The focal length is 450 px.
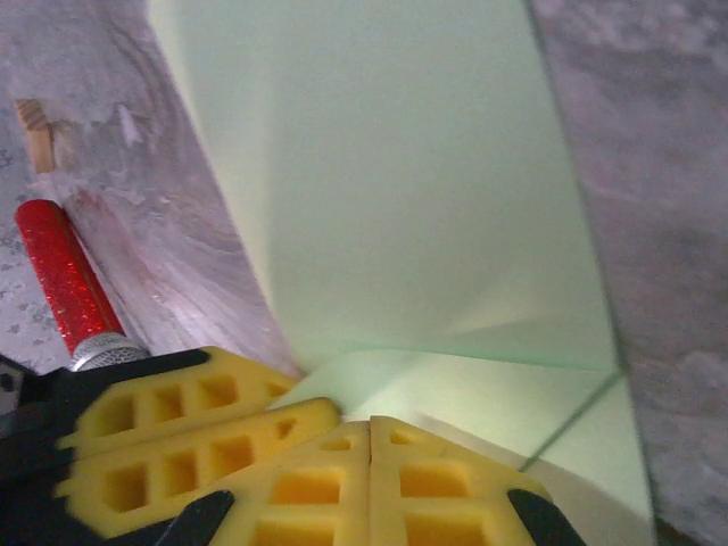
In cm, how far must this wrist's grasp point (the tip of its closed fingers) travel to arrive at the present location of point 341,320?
3.1

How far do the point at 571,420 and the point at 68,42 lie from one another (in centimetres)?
27.4

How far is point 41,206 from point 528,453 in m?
0.47

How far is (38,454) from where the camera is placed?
0.338 ft

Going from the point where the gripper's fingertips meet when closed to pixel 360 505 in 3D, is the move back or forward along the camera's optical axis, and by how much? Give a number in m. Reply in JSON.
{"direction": "back", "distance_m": 0.033}

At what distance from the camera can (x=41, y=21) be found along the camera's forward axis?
24.8cm

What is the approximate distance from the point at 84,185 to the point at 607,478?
350mm

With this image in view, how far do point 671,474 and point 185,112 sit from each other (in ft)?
0.50

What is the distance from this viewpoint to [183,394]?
0.387ft

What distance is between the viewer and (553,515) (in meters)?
0.06

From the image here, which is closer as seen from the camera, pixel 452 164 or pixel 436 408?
pixel 452 164

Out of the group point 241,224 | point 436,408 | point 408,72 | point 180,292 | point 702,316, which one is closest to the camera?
point 702,316

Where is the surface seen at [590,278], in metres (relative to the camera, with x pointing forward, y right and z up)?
(0.061, 0.031, -0.001)

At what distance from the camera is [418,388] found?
0.10m

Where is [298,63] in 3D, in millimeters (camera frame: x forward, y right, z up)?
(93, -14, 44)

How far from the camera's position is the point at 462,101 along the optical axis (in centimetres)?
6.7

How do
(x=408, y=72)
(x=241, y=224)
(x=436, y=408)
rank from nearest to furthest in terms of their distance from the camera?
(x=408, y=72) → (x=436, y=408) → (x=241, y=224)

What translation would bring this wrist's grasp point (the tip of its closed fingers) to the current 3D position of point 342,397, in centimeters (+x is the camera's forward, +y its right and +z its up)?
(2.4, -0.7, 0.3)

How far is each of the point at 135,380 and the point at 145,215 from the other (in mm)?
123

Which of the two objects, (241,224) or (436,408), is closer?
(436,408)

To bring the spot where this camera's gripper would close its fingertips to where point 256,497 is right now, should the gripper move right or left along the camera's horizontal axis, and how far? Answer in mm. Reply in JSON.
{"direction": "left", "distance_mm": 17}

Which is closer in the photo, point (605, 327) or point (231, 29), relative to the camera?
point (605, 327)

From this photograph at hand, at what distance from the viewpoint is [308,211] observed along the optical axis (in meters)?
0.11

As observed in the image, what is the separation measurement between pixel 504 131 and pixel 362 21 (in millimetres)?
33

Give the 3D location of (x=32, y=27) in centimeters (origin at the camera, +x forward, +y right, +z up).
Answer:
(27.2, -20.5, 15.2)

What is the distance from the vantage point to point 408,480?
7.1 cm

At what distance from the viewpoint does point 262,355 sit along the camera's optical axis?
161 millimetres
